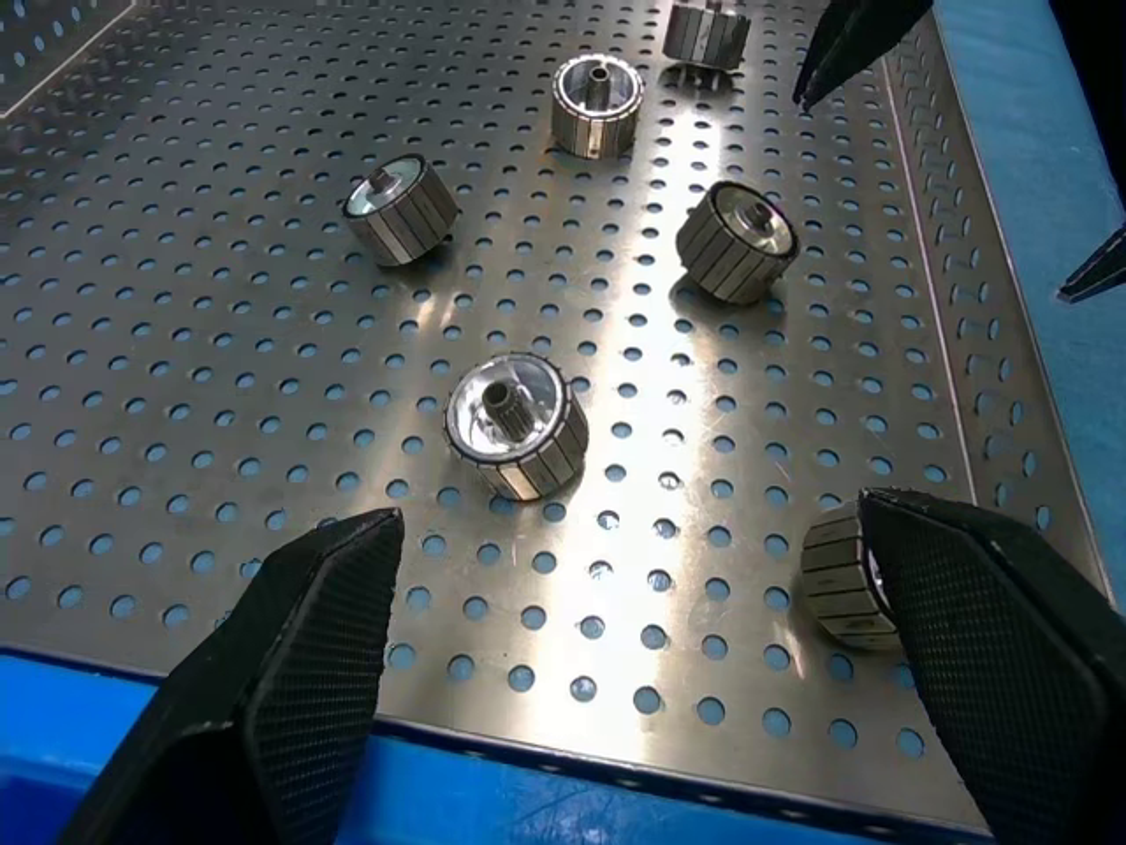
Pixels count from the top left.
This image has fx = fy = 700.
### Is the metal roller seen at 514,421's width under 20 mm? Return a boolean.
False

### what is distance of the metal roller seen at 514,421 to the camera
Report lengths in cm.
It's about 18.6 cm away.

